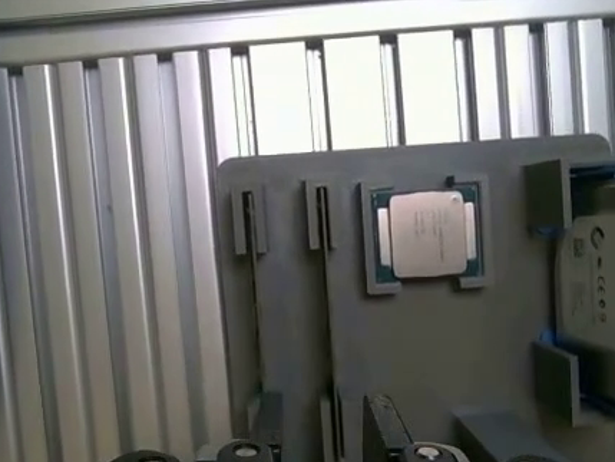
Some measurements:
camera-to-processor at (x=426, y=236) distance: 11 inches.
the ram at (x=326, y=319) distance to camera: 12 inches.
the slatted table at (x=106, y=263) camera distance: 12 inches.
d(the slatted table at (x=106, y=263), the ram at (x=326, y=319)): 5 inches.
